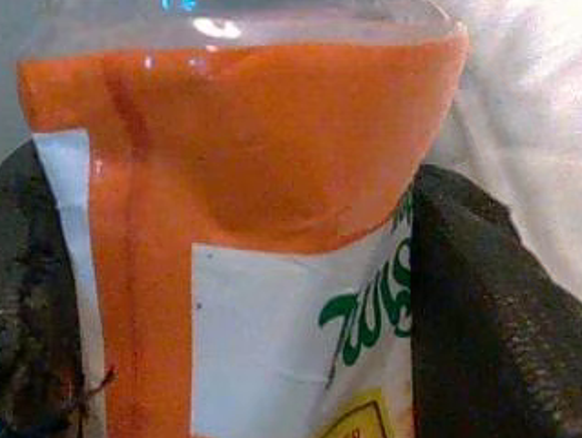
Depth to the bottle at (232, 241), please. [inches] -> Around 2.5 in.
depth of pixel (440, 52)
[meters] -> Approximately 0.067 m.
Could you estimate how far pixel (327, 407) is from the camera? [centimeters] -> 7.4 cm or so.
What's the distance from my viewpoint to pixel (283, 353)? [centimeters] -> It's roughly 6.9 cm from the lens.
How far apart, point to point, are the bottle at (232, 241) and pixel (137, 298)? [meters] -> Estimated: 0.010 m.
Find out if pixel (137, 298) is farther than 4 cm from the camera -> yes
